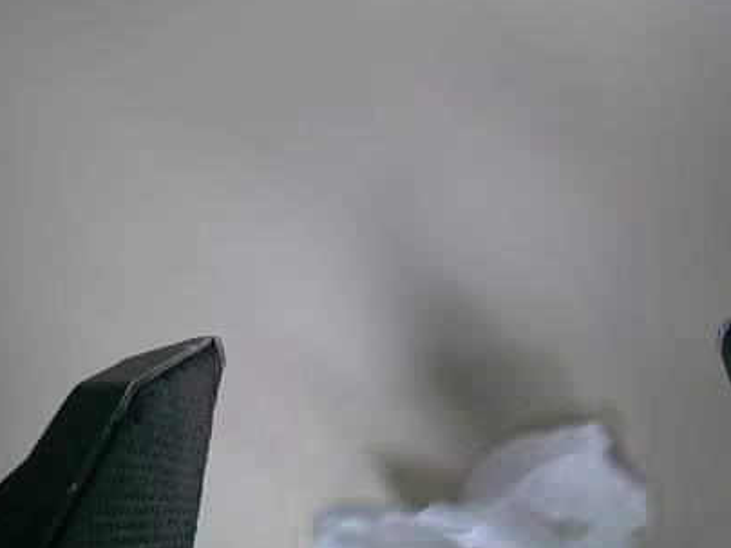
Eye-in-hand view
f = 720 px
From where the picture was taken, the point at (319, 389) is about 16.6 centimeters away.
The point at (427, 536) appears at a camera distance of 15.0 centimeters.
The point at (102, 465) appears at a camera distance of 6.5 centimeters.
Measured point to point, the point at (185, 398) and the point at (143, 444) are 1.4 centimeters apart.
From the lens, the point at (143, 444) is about 7.3 centimeters away.
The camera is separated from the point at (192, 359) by 9.1 centimeters.
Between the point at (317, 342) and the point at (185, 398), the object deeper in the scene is the point at (317, 342).
